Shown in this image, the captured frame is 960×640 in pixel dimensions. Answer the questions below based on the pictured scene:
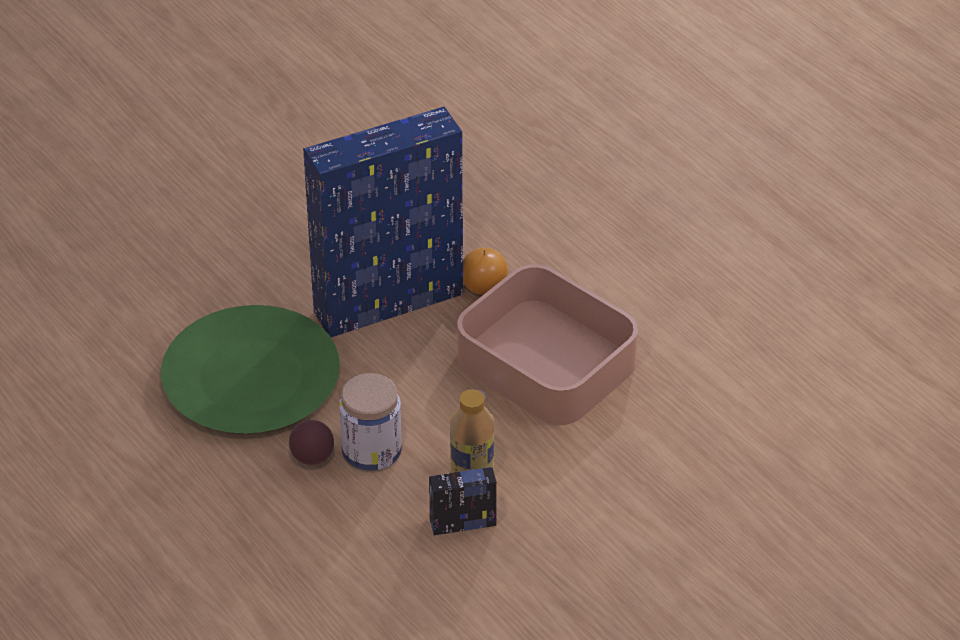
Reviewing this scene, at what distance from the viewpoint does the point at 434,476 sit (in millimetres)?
2923

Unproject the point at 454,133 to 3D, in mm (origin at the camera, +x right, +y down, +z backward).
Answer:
(-32, -235, -3057)

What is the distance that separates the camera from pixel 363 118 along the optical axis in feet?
11.563

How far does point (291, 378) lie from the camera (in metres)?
3.147

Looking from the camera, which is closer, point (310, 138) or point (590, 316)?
point (590, 316)

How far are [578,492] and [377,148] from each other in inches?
19.60

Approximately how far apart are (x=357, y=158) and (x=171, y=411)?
1.348 ft

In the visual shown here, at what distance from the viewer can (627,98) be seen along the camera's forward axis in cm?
355.8

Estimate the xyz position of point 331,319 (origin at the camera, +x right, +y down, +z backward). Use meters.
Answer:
(-0.195, -0.001, -3.182)

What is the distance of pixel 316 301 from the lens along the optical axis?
126.29 inches

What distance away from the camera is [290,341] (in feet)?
10.467

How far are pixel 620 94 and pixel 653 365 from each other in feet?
1.823

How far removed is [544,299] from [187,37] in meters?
0.780

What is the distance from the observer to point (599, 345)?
3192 mm

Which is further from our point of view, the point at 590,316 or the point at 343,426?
the point at 590,316

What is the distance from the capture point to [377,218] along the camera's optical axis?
309.6cm

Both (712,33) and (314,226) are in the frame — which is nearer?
(314,226)

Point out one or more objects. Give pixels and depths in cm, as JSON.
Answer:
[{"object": "box", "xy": [385, 220], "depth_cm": 310.5}, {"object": "plate", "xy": [250, 369], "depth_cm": 315.8}]
